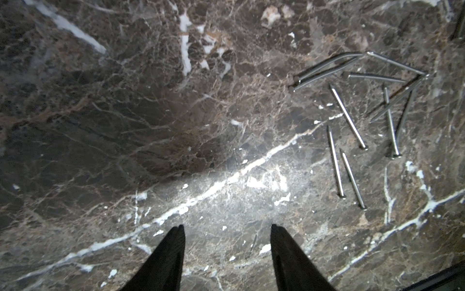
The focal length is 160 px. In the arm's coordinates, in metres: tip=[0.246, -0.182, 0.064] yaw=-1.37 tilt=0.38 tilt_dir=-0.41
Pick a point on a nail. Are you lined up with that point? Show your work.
Nail: pixel (364, 147)
Spot straight below the gripper: (215, 192)
Offset right in the picture ≈ 0.152 m
Offset up in the picture ≈ 0.032 m
Picture right, in the arm's axes = (cos(yaw), sin(yaw)) = (cos(-1.37), sin(-1.37)) = (0.199, -0.980)
Picture up, in the arm's axes = (-sin(yaw), cos(yaw)) = (0.980, 0.199)
Move = offset right * picture right + offset up * picture up = 0.152 * (0.199, -0.980) + 0.032 * (0.980, 0.199) = (0.062, -0.143) m
Goal = tip + move = (0.246, -0.182) + (0.062, -0.143) = (0.308, -0.325) m
Length of the move = sqrt(0.062^2 + (-0.143)^2) = 0.156 m
Lined up (within 0.02 m)? 0.156 >= 0.02, so no
